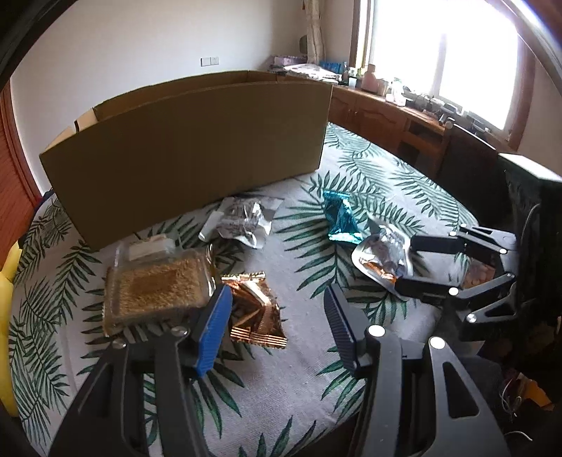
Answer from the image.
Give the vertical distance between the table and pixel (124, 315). Its height is 0.7 inches.
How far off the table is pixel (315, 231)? Its height is 0.0 inches.
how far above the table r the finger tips I'd estimate 1.1 inches.
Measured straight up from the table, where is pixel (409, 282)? It's 1.0 inches up.
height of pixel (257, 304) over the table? It's 0.8 inches up.
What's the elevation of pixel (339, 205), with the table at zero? Its height is 0.7 inches.
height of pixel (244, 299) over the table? It's 0.8 inches up.
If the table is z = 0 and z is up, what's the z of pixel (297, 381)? Its height is 0.0 inches.
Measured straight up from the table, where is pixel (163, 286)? Its height is 0.7 inches.
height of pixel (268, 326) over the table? Its height is 0.7 inches.
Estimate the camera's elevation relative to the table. The camera is at 5.7 inches.
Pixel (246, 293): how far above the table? It's 0.8 inches up.
